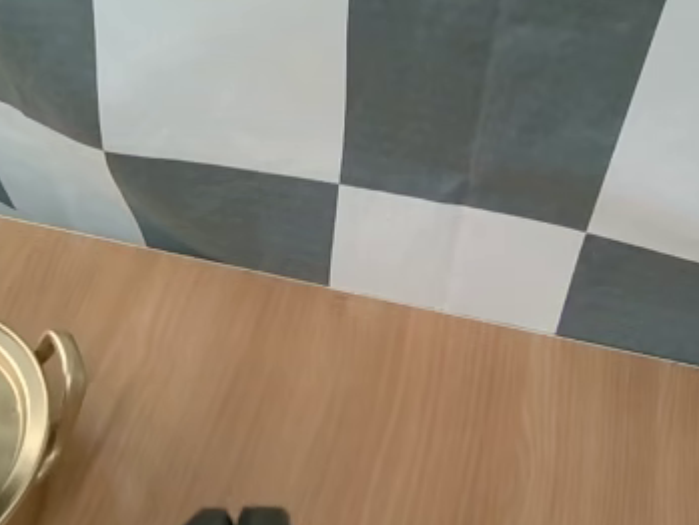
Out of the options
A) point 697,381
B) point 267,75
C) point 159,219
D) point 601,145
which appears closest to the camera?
point 601,145

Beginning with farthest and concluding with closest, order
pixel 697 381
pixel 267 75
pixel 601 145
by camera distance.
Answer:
pixel 697 381
pixel 267 75
pixel 601 145

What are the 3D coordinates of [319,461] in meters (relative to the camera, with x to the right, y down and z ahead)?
(-0.018, 0.120, 0.459)

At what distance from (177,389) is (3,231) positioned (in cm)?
19.9

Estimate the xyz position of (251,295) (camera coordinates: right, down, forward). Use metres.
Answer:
(-0.068, 0.023, 0.538)

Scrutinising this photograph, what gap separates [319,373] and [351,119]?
0.16 metres

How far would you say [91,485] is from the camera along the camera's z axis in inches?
17.52

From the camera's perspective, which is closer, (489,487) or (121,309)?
(489,487)

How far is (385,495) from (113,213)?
0.968 ft

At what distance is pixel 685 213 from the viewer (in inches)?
17.38

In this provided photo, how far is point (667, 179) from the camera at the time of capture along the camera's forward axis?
1.416 ft

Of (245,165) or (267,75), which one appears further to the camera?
(245,165)

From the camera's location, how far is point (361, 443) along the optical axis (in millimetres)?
466

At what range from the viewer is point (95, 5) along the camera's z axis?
0.47 meters

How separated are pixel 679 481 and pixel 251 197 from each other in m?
0.32

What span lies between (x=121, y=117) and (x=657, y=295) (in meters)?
0.36

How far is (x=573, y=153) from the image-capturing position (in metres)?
0.44

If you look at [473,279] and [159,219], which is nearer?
[473,279]

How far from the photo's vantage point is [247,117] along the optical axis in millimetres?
488

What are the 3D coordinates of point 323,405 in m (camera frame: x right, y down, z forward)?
(-0.017, 0.090, 0.483)

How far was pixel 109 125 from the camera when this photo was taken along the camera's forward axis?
0.51 m

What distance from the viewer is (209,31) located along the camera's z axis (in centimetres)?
45.9

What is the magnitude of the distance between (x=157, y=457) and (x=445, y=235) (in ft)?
0.75
